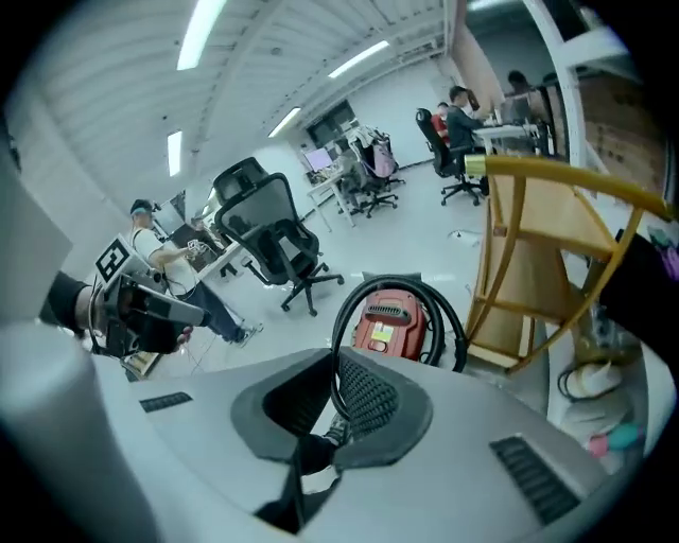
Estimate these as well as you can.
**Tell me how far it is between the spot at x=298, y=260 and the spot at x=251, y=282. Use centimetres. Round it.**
distance from the spot at x=298, y=260 to the spot at x=251, y=282 is roughly 193 centimetres

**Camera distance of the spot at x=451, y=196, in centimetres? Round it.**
Looking through the camera, the spot at x=451, y=196 is about 174 centimetres away.

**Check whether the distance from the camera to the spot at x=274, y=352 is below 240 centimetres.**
Yes.

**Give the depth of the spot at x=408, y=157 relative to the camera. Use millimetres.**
Measured from the camera, the spot at x=408, y=157 is 3953 millimetres away.

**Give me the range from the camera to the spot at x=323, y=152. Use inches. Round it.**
From where the picture was taken, the spot at x=323, y=152 is about 100 inches away.

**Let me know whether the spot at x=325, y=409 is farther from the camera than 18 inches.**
Yes.

